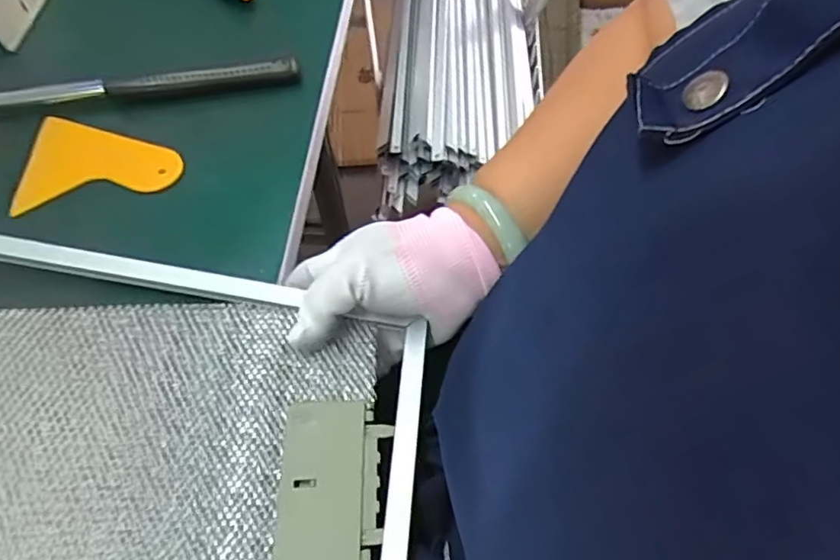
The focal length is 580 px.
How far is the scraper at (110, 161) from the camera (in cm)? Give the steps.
Edges: (13, 193), (184, 162)
Physical size ≈ 11.7 cm
Size in the image = √((184 − 13)² + (193 − 162)²) = 174 px
Distance from the camera = focal length × physical size ÷ size in the image = 580 × 11.7 ÷ 174 = 39.0 cm
